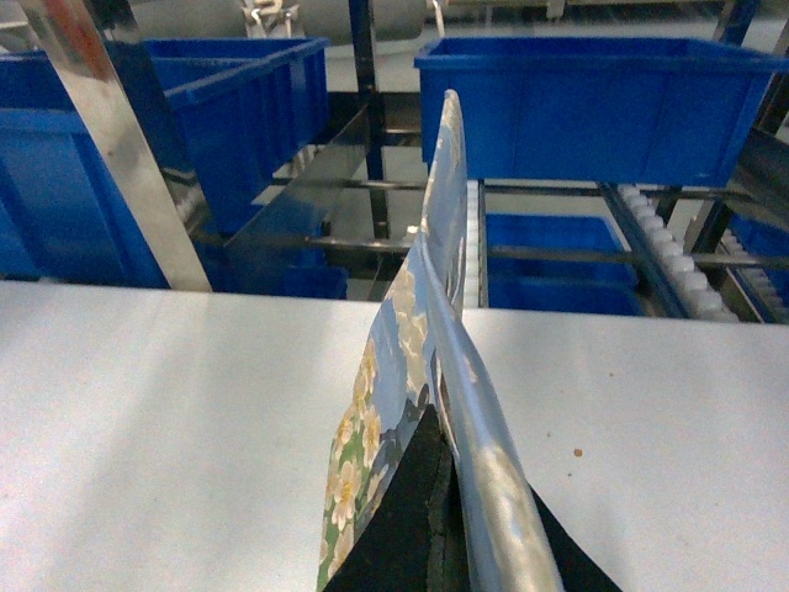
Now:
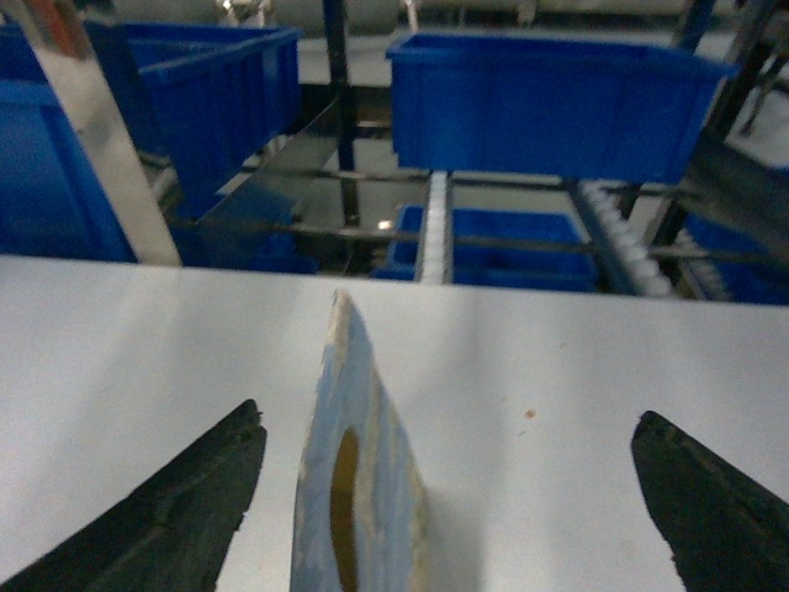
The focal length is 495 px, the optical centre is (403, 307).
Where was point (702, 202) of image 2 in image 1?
[751, 203]
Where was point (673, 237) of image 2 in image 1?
[717, 238]
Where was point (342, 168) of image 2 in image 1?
[371, 177]
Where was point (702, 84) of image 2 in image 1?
[751, 80]
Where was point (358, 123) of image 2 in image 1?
[386, 130]
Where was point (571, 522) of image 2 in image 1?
[627, 577]
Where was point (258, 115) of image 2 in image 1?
[286, 127]
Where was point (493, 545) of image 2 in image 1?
out of view
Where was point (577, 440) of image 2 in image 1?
[630, 482]
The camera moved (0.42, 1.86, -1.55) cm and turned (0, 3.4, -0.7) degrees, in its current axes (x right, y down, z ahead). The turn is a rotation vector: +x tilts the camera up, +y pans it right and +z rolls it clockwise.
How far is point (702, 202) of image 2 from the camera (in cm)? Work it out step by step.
Match in image 1: (751, 203)
Lens distortion: small
With the camera's turn undone = (751, 203) rotated by (0, -3.4, 0.7) degrees = (710, 211)
Parallax in y = 211 - 202 = 9 px, too small to triangulate
Depth by eye ≈ 78.4 cm
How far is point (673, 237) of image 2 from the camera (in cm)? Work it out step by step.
Match in image 1: (717, 238)
Lens distortion: small
With the camera's turn undone = (717, 238) rotated by (0, -3.4, 0.7) degrees = (678, 244)
Parallax in y = 244 - 237 = 7 px, too small to triangulate
Depth by eye ≈ 110.3 cm
